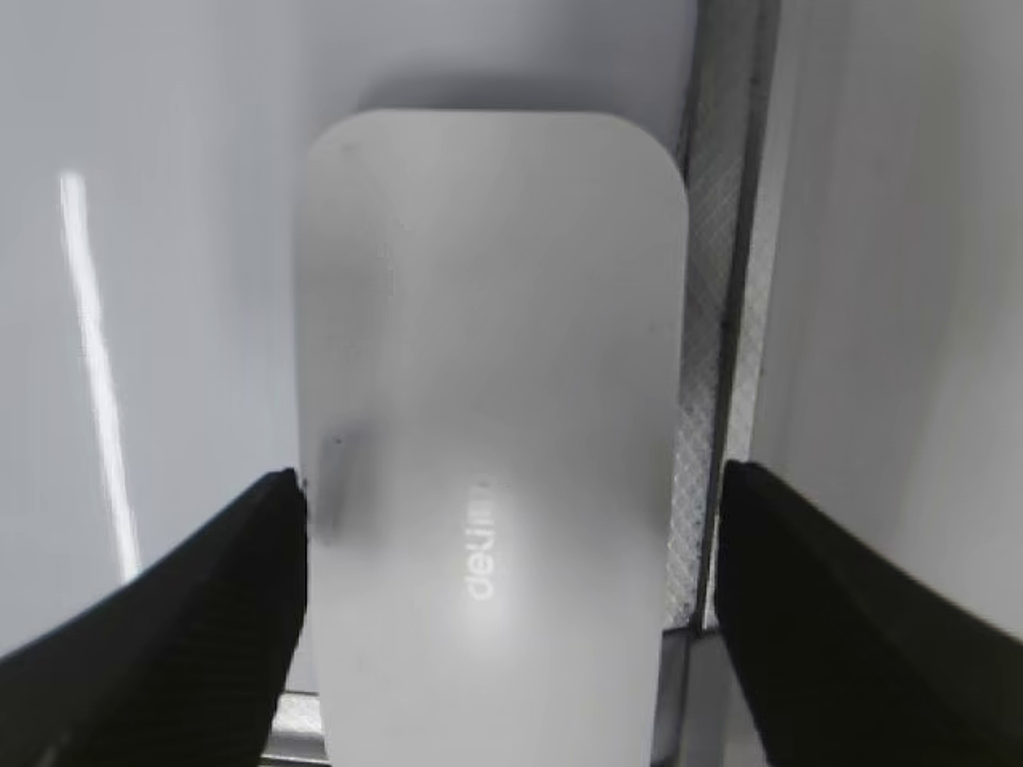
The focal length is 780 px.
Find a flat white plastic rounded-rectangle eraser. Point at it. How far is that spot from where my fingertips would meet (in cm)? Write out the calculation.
Where the fingertips would meet: at (507, 518), depth ~ 12.1 cm
Flat white plastic rounded-rectangle eraser: at (488, 401), depth ~ 12.3 cm
Forward = object depth - fingertip depth = 12.3 - 12.1 = 0.2 cm
Right of the fingertips ~ -0.3 cm
Down from the fingertips ~ -1.8 cm
Straight-line distance = sqrt(forward**2 + right**2 + down**2) = sqrt(0.2**2 + (-0.3)**2 + (-1.8)**2) = 1.8 cm
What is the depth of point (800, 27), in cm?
14.2
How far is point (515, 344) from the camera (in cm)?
12.1
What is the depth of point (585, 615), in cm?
13.2
